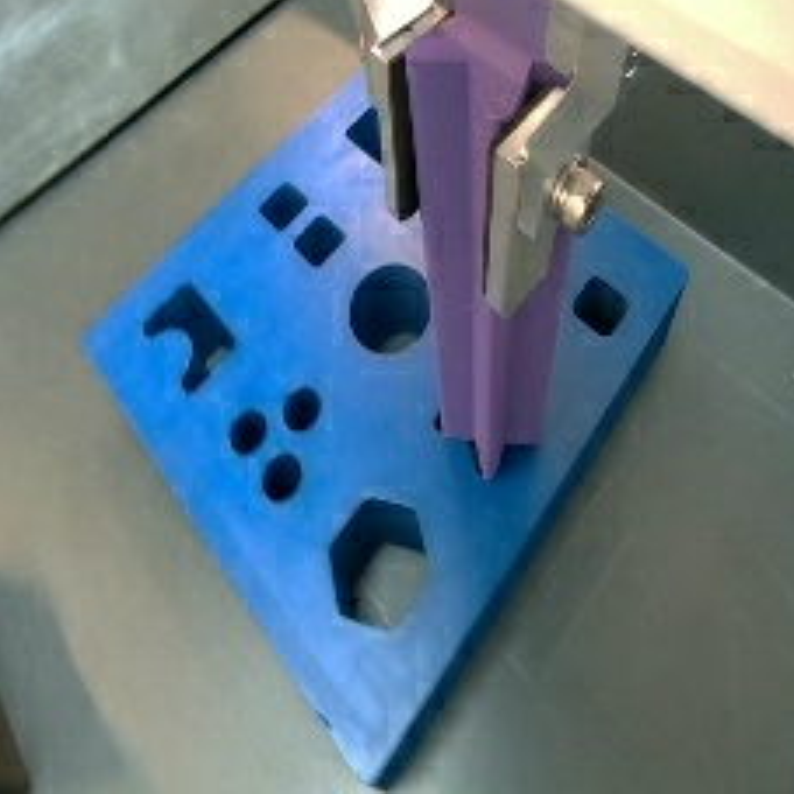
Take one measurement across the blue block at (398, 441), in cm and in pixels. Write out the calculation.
Actual size ≈ 23.4 cm
Edge pixels: (142, 281), (543, 531)
Size in pixels = √((543 - 142)² + (531 - 281)²) = 473 px
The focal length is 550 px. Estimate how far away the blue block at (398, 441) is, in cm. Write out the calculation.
Distance from the camera = focal length × actual size / size in pixels = 550 × 23.4 / 473 = 27.2 cm
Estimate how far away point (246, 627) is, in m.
0.27
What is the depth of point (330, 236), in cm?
31.5
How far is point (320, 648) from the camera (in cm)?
21.4
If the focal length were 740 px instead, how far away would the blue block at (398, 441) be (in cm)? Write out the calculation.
Distance from the camera = focal length × actual size / size in pixels = 740 × 23.4 / 473 = 36.6 cm
